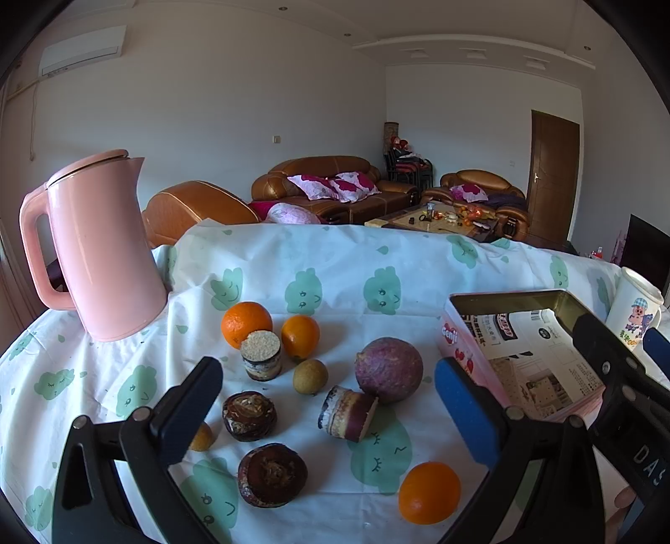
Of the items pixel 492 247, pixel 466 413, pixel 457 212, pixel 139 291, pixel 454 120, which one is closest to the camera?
pixel 466 413

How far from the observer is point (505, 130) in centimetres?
276.9

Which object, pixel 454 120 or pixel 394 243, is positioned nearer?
pixel 394 243

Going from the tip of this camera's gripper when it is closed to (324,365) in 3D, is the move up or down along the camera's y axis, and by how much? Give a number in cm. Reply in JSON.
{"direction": "down", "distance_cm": 2.8}

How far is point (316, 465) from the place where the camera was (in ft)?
0.439

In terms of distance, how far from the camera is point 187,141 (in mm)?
1769

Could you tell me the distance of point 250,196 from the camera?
251.7 cm

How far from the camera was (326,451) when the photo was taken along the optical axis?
5.64 inches

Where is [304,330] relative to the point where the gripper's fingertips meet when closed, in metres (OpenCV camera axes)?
(-0.020, 0.003, 0.086)

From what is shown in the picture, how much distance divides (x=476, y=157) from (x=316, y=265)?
4.361 m

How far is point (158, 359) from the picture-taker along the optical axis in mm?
204

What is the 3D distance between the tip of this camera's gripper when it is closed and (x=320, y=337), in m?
0.116

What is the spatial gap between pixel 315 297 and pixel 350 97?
4005 mm

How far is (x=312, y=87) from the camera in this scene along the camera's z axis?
2548 millimetres

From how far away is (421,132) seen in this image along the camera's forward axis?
3.666 metres

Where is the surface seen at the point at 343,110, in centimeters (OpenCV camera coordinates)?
(22.5, -255.2, 307.9)

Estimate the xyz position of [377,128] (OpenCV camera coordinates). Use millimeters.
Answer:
(856, -2729, 3779)

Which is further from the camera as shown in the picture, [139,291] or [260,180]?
[260,180]

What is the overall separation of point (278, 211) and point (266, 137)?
166.7 centimetres

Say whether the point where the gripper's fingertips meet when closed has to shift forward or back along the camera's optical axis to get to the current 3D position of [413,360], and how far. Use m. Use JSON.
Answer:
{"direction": "forward", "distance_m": 0.031}

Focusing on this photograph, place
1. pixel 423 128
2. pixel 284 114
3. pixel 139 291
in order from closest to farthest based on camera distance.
pixel 139 291 → pixel 284 114 → pixel 423 128

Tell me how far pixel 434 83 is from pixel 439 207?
9.850 feet

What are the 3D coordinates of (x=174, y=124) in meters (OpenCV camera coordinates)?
(-1.333, -1.404, 1.603)

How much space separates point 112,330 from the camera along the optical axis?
8.82 inches

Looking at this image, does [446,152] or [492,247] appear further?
[446,152]

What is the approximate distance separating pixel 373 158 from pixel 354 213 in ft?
7.484

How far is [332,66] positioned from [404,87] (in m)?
1.623
